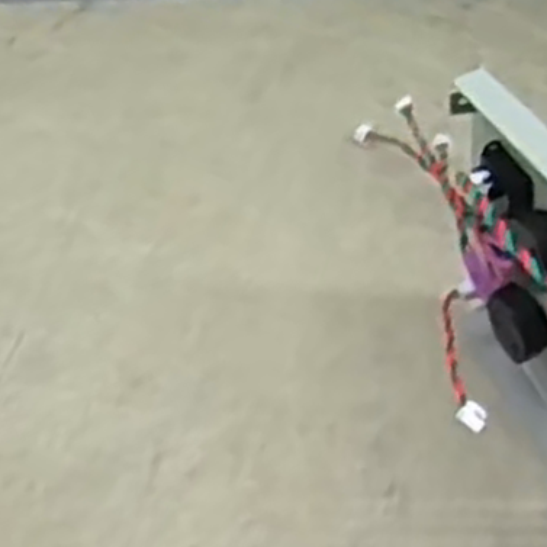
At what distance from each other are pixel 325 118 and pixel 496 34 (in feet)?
0.380

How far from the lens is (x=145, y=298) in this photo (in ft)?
1.726

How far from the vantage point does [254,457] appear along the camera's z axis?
46.2 cm

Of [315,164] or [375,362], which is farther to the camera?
[315,164]

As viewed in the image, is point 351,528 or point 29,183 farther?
point 29,183

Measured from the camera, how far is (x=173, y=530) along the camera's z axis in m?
0.448

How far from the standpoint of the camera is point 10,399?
0.503 m

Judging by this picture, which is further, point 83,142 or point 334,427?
point 83,142

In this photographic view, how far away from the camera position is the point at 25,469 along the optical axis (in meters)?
0.478

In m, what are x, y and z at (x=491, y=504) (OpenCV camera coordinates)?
(0.084, 0.089, 0.431)

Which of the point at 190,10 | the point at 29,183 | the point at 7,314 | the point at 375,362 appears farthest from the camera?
the point at 190,10

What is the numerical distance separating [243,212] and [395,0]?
0.616ft

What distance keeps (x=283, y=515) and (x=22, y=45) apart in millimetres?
365

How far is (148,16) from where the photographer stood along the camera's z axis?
26.51 inches

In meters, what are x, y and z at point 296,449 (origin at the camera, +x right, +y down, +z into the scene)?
(0.010, 0.071, 0.460)

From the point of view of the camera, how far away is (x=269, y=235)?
1.770 ft

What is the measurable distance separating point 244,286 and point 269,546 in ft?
0.430

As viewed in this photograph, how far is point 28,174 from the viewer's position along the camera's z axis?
1.963 ft

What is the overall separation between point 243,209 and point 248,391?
4.29 inches

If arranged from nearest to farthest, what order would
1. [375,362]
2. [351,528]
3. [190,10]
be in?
[351,528], [375,362], [190,10]

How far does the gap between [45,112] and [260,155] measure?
0.453ft

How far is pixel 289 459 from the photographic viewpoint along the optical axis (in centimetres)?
45.8

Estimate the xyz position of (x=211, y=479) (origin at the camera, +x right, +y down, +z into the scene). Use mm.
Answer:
(-25, 82, 459)
